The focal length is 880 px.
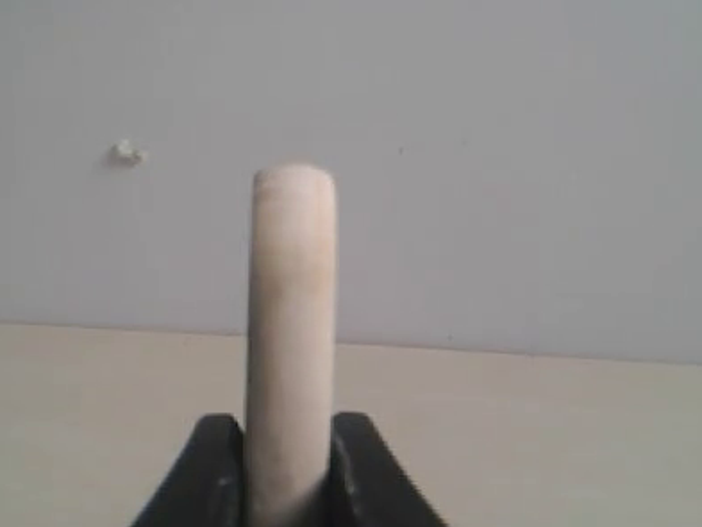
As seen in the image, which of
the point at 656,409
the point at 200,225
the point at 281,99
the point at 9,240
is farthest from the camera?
the point at 9,240

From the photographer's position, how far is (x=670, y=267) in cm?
48.2

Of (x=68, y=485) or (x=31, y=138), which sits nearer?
(x=68, y=485)

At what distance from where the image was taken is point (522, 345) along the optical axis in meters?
0.523

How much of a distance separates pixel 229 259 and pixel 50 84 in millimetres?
159

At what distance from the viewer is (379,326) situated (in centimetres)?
54.3

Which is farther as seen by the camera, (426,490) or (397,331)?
(397,331)

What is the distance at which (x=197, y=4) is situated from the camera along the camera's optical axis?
0.496m

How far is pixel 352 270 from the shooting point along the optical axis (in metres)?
0.533

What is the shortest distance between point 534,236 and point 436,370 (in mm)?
93

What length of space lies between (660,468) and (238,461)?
35.4 cm

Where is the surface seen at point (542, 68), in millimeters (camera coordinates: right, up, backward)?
(97, 100, -458)

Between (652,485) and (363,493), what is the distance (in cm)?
34.5

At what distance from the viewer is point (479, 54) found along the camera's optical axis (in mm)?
464

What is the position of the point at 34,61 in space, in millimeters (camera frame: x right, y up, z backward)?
(-199, 127, -540)

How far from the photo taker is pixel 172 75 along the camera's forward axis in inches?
20.36

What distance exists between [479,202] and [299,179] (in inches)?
15.99

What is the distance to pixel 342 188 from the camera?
1.687 ft

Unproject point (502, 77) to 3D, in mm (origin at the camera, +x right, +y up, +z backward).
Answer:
(79, 97, -466)

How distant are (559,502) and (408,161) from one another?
0.198 m

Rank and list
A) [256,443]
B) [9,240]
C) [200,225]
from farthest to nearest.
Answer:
[9,240] → [200,225] → [256,443]

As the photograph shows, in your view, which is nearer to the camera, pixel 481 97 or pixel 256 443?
pixel 256 443

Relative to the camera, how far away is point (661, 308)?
49.3 centimetres
